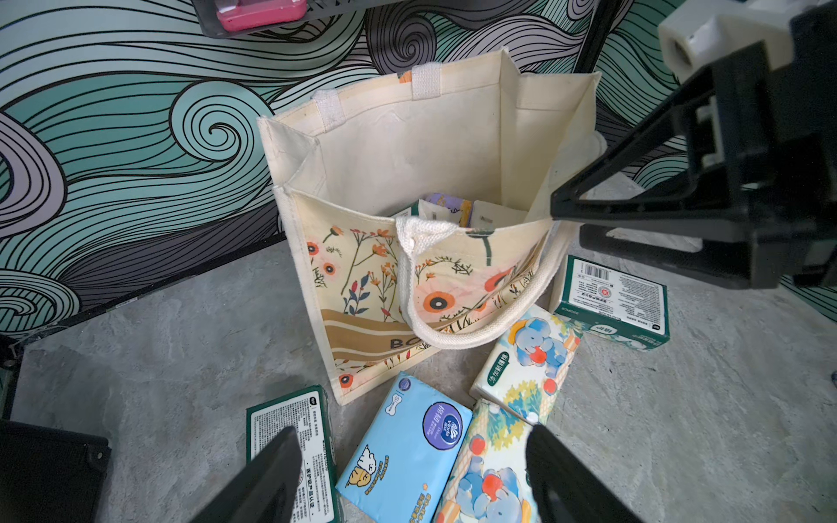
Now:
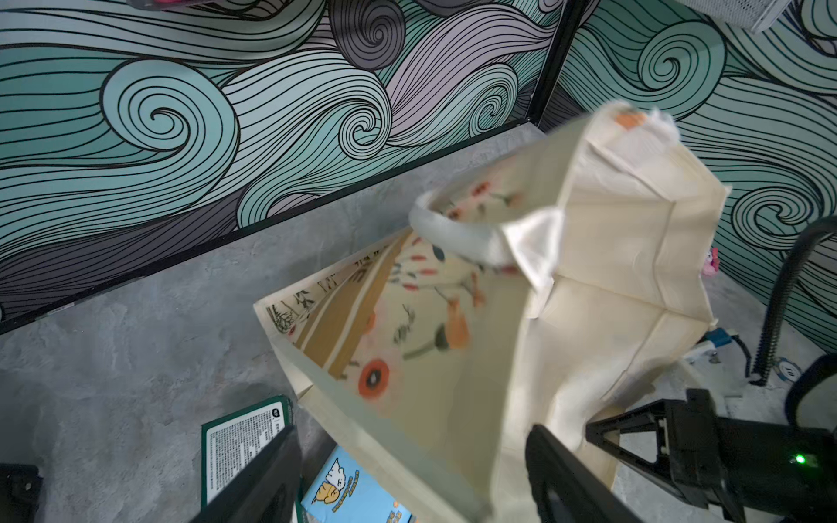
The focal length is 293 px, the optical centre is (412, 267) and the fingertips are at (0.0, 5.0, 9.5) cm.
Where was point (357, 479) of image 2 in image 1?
[387, 463]
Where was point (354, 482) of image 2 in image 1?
[384, 466]
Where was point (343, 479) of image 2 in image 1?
[373, 463]
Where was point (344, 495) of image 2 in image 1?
[375, 479]
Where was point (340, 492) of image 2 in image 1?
[372, 476]
